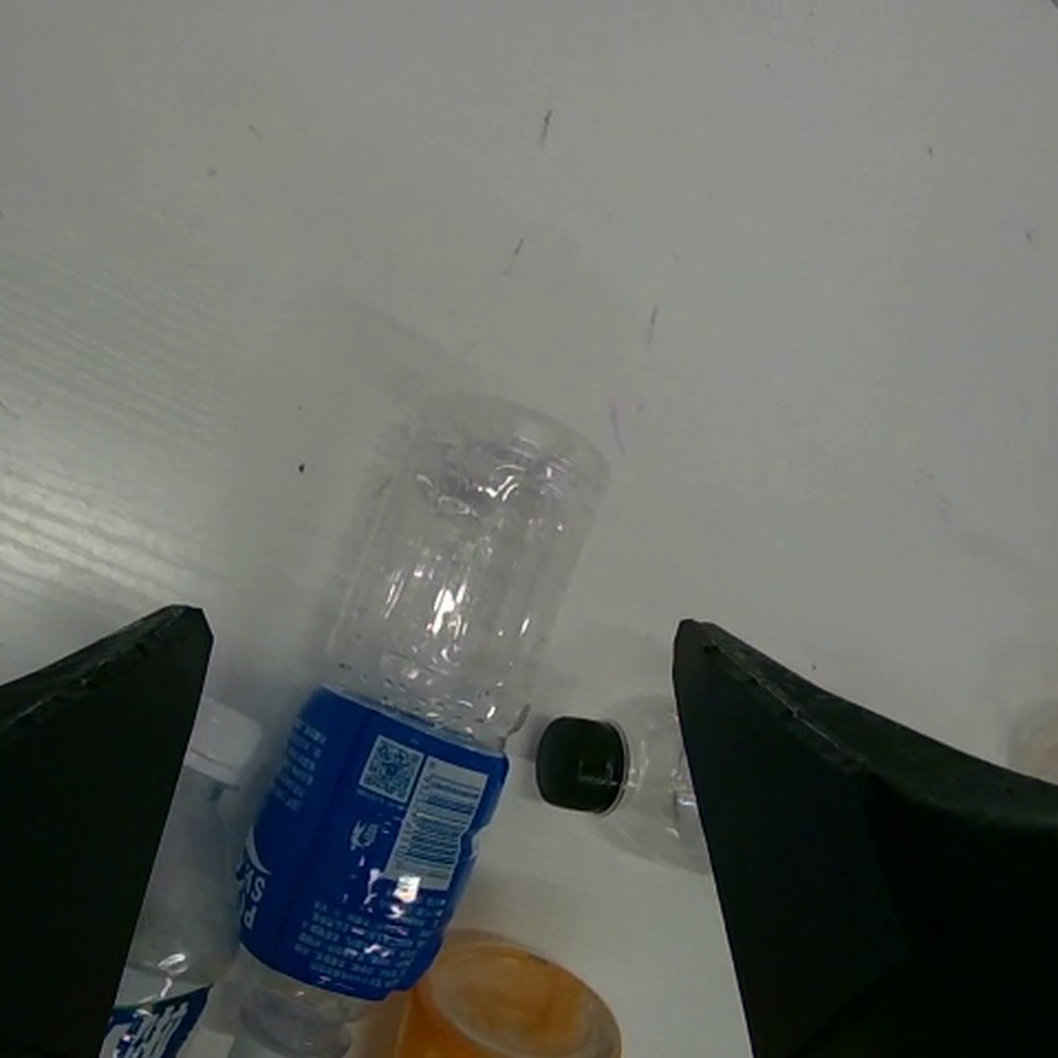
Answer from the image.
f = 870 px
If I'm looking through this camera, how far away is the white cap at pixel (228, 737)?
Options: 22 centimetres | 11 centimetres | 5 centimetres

22 centimetres

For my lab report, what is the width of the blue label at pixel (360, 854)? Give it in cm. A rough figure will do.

6 centimetres.

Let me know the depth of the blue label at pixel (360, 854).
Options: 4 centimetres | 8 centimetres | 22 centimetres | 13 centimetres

22 centimetres

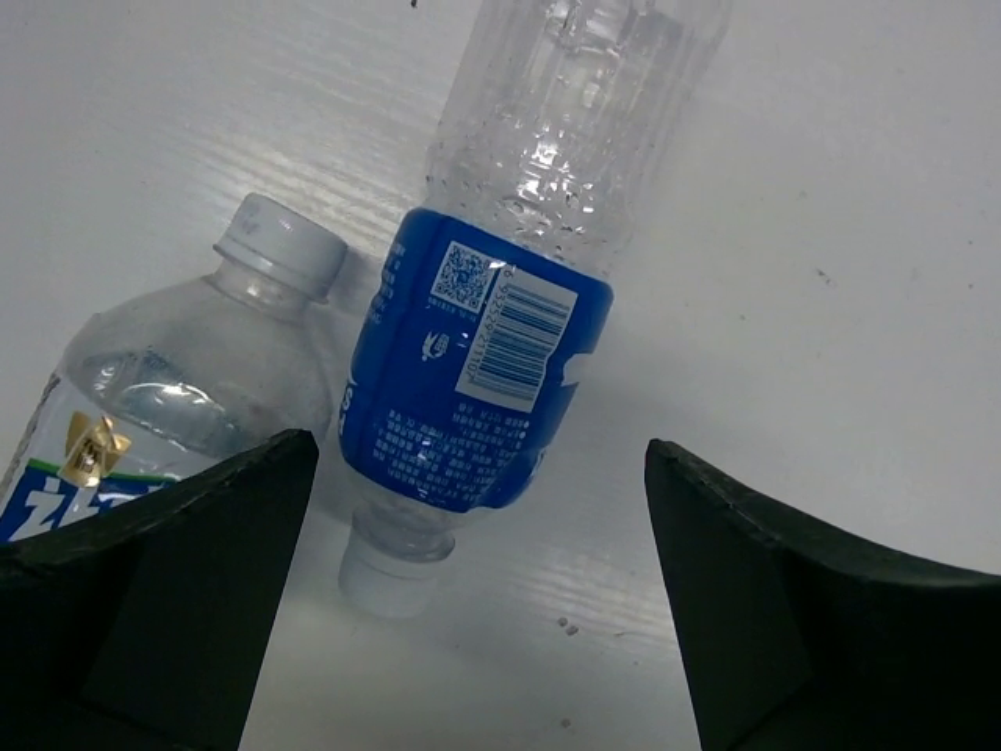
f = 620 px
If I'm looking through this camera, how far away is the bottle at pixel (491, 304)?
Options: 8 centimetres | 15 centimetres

15 centimetres

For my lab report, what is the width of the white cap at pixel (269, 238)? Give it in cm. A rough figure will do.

2 centimetres.

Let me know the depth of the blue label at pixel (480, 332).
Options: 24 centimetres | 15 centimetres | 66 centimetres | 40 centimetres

15 centimetres

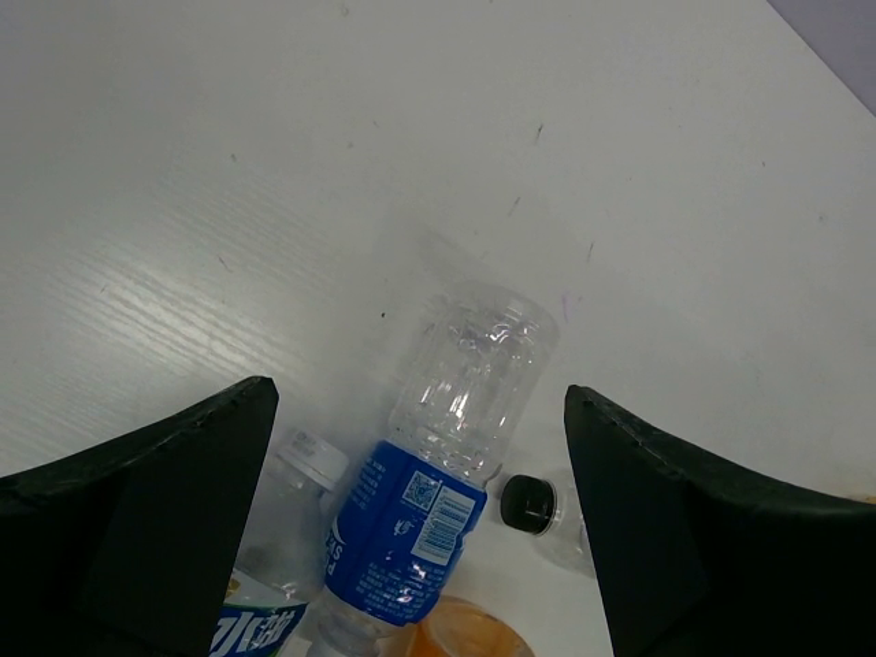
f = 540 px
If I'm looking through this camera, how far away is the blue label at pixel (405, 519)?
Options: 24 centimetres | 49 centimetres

24 centimetres

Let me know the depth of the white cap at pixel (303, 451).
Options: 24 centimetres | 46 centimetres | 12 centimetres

24 centimetres

